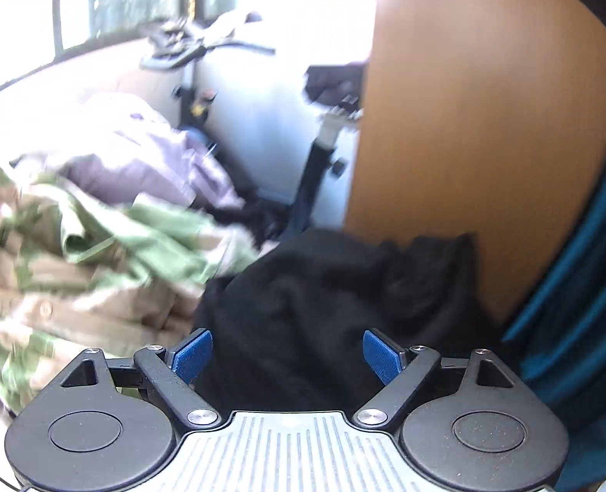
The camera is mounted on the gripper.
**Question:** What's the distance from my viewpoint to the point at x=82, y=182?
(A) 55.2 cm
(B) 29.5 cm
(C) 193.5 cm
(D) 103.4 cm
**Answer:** B

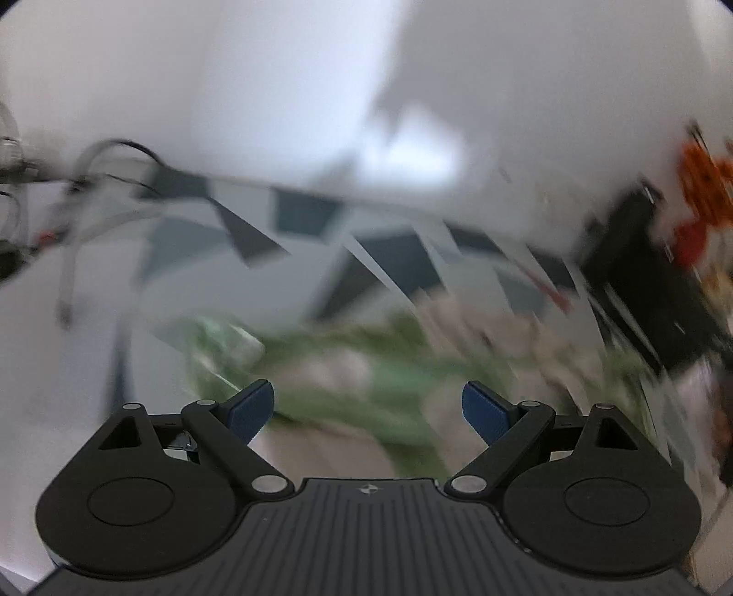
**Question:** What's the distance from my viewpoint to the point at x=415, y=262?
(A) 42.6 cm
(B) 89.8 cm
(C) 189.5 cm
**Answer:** A

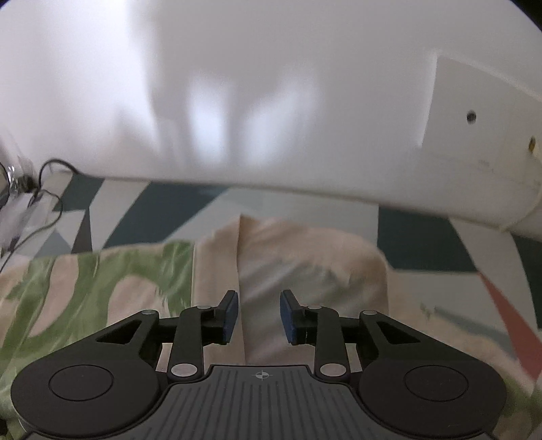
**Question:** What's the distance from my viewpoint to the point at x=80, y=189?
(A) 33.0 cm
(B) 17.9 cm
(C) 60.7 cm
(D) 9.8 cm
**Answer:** A

